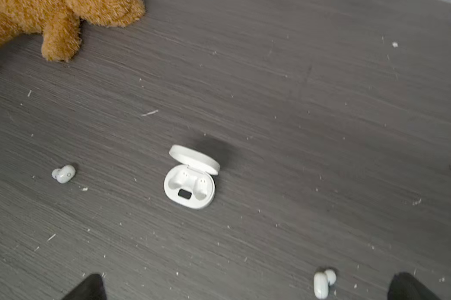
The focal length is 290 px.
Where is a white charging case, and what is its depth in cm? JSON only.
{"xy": [189, 182], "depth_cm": 33.3}
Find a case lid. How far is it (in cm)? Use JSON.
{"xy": [183, 154], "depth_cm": 31.0}
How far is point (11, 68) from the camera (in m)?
0.443
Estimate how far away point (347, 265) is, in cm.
30.3
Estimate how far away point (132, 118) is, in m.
0.394
